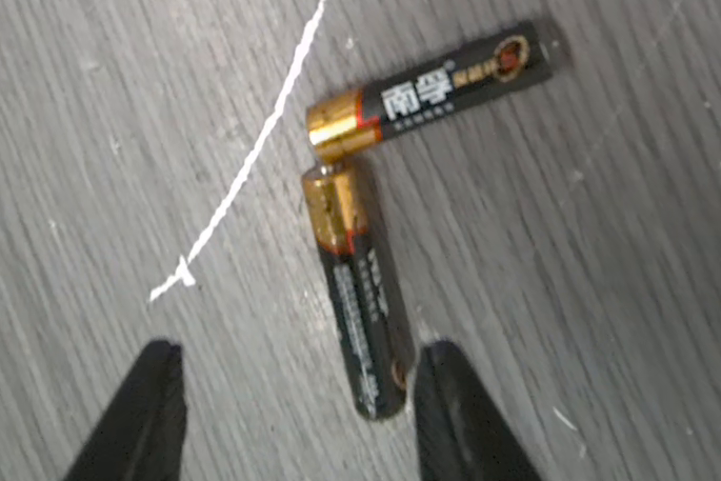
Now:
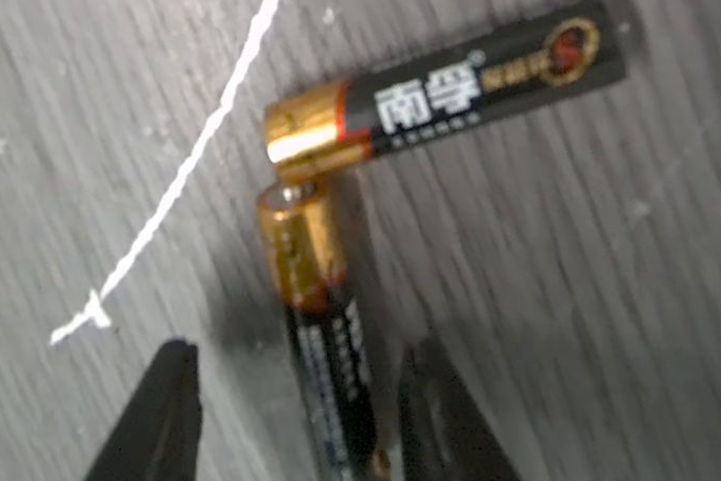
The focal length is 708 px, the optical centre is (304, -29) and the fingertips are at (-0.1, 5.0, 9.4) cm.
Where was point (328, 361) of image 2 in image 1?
[355, 291]
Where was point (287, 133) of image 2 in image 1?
[322, 124]
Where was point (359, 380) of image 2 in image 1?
[379, 308]
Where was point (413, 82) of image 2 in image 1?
[407, 83]
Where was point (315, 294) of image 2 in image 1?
[344, 241]
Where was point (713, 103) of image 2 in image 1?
[621, 96]
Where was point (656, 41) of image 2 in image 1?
[578, 52]
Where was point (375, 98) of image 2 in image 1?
[381, 96]
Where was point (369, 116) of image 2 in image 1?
[378, 108]
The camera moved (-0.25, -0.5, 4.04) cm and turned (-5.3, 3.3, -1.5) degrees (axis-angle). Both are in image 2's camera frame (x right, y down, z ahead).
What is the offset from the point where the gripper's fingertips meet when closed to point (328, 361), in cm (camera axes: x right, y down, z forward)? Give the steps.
Same point in image 1: (355, 291)
Lens distortion: small
Without the rotation = (355, 291) rotated by (5.3, -3.3, 1.5) degrees = (306, 215)
Parallax in y = 215 - 361 = -146 px
Pixels from centre = 215 - (-29) = 244 px
Depth = (focal length * move down - pixels from centre * move ahead) / parallax = (708 * (-0.5) - 244 * 4.04) / (-146) = (-354 - 985.76) / (-146) = -1339.76 / (-146) = 9.2 cm
Right of the camera ~ 0.3 cm
Down from the camera ~ 4.7 cm
Offset = (right, down, depth) - fingertips = (0.3, 4.7, 9.2) - (-0.1, 5.0, 9.4) = (0.4, -0.3, -0.2) cm
Between the fingers? yes
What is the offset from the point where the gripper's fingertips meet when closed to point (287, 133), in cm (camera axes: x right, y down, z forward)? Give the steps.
Same point in image 1: (322, 124)
Lens distortion: small
Without the rotation = (322, 124) rotated by (5.3, -3.3, 1.5) degrees = (278, 57)
Parallax in y = 57 - 133 = -76 px
Pixels from centre = 57 - (-29) = 86 px
Depth = (focal length * move down - pixels from centre * move ahead) / parallax = (708 * (-0.5) - 86 * 4.04) / (-76) = (-354 - 347.44) / (-76) = -701.44 / (-76) = 9.2 cm
Right of the camera = (x - centre x) * depth / focal length = (287 - 304) * 9.2 / 708 = -0.2 cm
Down from the camera = (y - centre y) * depth / focal length = (133 - (-29)) * 9.2 / 708 = 2.1 cm
Offset = (right, down, depth) - fingertips = (-0.2, 2.1, 9.2) - (-0.1, 5.0, 9.4) = (-0.1, -2.9, -0.2) cm
Between the fingers? no
